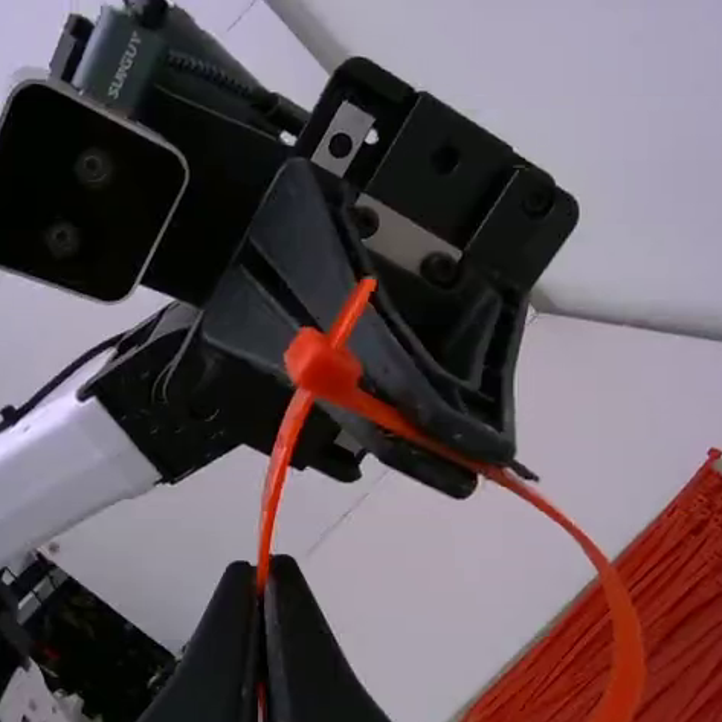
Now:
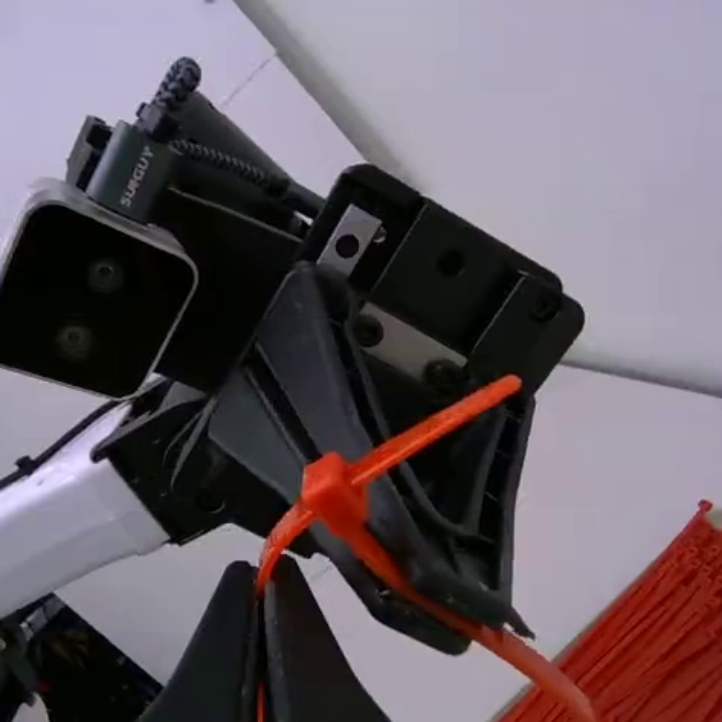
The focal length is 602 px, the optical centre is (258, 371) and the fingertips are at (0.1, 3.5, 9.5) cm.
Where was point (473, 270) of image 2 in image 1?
[468, 166]
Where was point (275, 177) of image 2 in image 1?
[263, 91]
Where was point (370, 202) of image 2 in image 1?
[362, 98]
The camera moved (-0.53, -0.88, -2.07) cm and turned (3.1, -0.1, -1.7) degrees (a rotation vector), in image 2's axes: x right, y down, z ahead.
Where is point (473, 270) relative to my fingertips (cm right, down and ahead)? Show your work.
In image 1: (468, 166)
Lens distortion: small
Corrected for the turn = (468, 166) rotated by (-3.1, 0.1, 1.7) degrees = (471, 208)
Disparity in y = 208 - 270 = -62 px
Pixels from centre = 208 - 371 = -163 px
Depth = (focal length · move down - pixels from centre · move ahead) / disparity = (602 · (-0.88) - (-163) · (-2.07)) / (-62) = (-529.76 - 337.41) / (-62) = -867.17 / (-62) = 14.0 cm
Right of the camera = (x - centre x) · depth / focal length = (473 - 258) · 14.0 / 602 = 5.0 cm
Down from the camera = (y - centre y) · depth / focal length = (270 - 371) · 14.0 / 602 = -2.3 cm
From the fingertips = (right, down, depth) - fingertips = (5.0, -2.3, 14.0) - (0.1, 3.5, 9.5) = (4.9, -5.8, 4.5) cm
Between the fingers? no
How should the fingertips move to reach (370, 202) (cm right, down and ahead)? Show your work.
In image 1: (362, 98)
Lens distortion: small
Corrected for the turn = (362, 98) rotated by (-3.1, 0.1, 1.7) degrees = (368, 139)
Disparity in y = 139 - 202 = -63 px
Pixels from centre = 139 - 371 = -232 px
Depth = (focal length · move down - pixels from centre · move ahead) / disparity = (602 · (-0.88) - (-232) · (-2.07)) / (-63) = (-529.76 - 480.24) / (-63) = -1010 / (-63) = 16.0 cm
Right of the camera = (x - centre x) · depth / focal length = (370 - 258) · 16.0 / 602 = 3.0 cm
Down from the camera = (y - centre y) · depth / focal length = (202 - 371) · 16.0 / 602 = -4.5 cm
From the fingertips = (right, down, depth) - fingertips = (3.0, -4.5, 16.0) - (0.1, 3.5, 9.5) = (2.9, -8.0, 6.5) cm
Between the fingers? no
